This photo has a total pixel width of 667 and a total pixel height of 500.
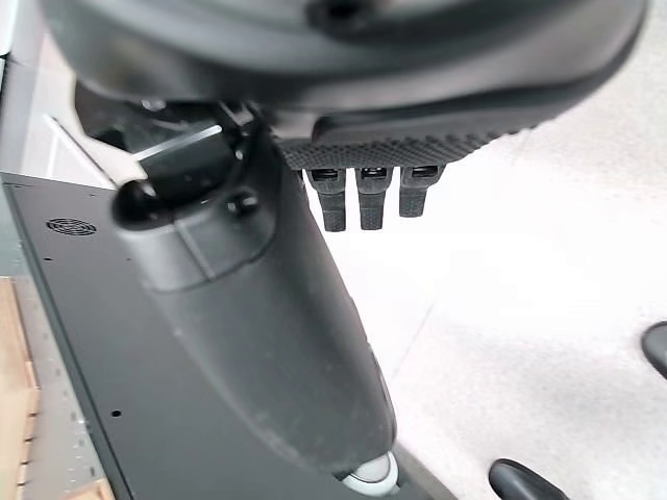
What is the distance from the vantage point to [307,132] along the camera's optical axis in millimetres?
62

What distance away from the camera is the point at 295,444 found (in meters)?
0.075

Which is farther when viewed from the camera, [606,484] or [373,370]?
[606,484]

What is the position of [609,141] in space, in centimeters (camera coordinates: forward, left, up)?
(41.0, -36.4, 15.4)

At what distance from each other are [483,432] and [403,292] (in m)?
0.256

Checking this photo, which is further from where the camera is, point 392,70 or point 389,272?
point 389,272

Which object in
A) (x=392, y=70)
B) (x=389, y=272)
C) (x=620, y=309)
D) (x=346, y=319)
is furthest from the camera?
(x=389, y=272)

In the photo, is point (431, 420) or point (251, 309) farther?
point (431, 420)

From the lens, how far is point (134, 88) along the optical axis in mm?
47

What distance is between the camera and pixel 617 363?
41.4cm

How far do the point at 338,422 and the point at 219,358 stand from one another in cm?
3.5

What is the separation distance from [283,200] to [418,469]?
638mm

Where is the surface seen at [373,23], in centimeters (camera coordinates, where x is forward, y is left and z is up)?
(4.1, -0.5, 3.0)

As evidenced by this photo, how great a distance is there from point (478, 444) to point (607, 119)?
0.508 meters

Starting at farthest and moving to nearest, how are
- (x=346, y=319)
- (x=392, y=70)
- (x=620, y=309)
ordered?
(x=620, y=309) > (x=346, y=319) > (x=392, y=70)

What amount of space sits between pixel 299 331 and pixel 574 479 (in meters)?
0.593

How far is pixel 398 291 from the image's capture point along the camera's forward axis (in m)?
0.584

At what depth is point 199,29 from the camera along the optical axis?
41 millimetres

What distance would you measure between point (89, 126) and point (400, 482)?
623mm

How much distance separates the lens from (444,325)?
53.4 centimetres

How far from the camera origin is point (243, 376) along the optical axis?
6.3cm

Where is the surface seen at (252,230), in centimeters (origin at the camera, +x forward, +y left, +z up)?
(5.5, 1.4, 0.5)

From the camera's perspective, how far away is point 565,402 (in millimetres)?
445
